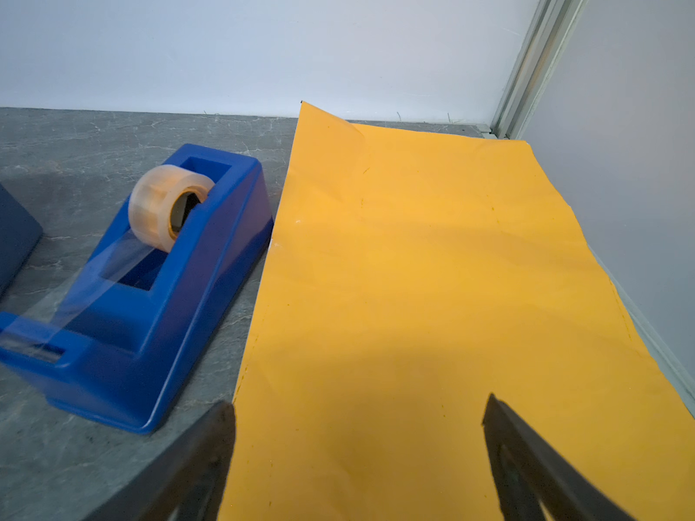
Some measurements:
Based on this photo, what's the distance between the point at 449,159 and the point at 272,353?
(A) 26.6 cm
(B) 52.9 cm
A
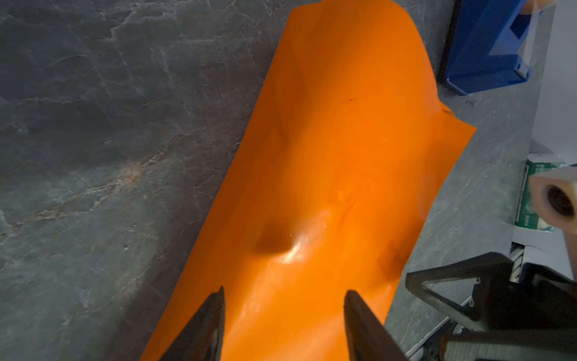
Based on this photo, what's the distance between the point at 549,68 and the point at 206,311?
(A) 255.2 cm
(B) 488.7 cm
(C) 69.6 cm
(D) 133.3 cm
C
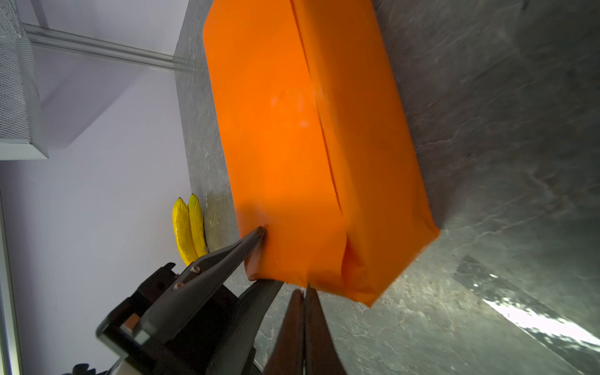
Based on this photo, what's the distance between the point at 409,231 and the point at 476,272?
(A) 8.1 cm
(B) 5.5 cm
B
